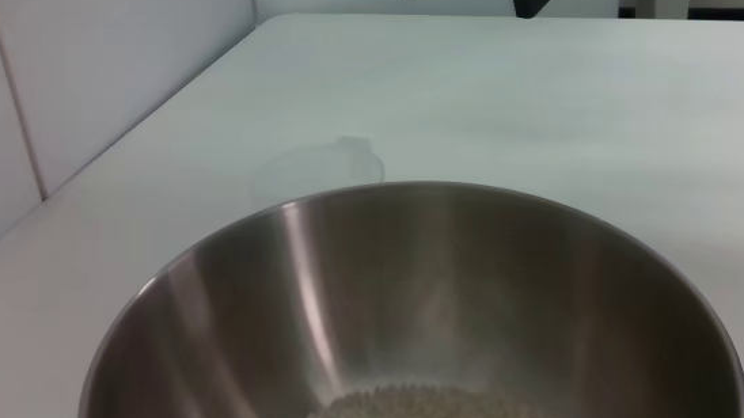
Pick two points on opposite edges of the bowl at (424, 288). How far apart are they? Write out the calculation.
Real size: about 21.7 cm
Edge pixels: (125, 308), (712, 308)
Size in the image = 712 - 125 = 587 px
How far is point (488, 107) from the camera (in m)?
0.65
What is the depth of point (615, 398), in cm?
33.4
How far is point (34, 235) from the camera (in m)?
0.55
